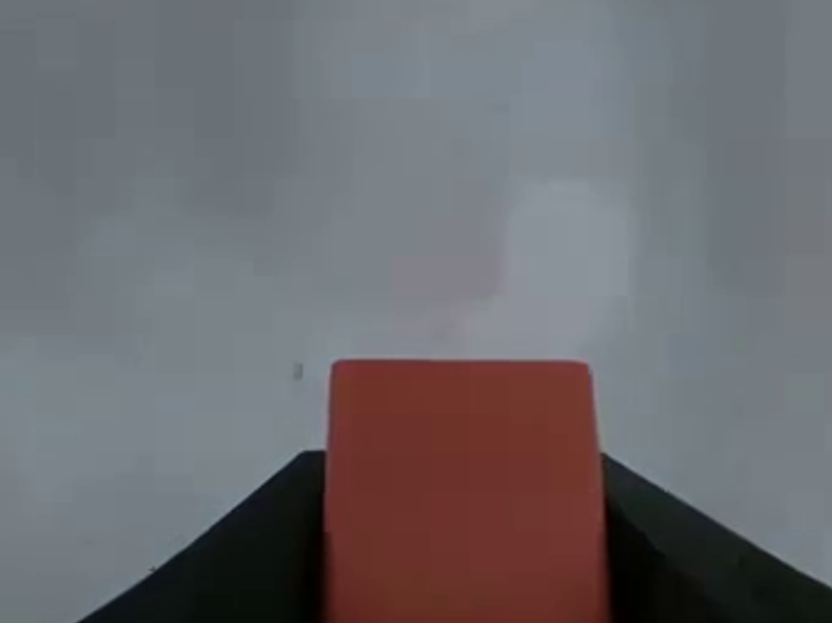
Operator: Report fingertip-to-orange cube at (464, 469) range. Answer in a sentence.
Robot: Measured from the fingertips, the orange cube at (464, 469) is 2.8 cm away.
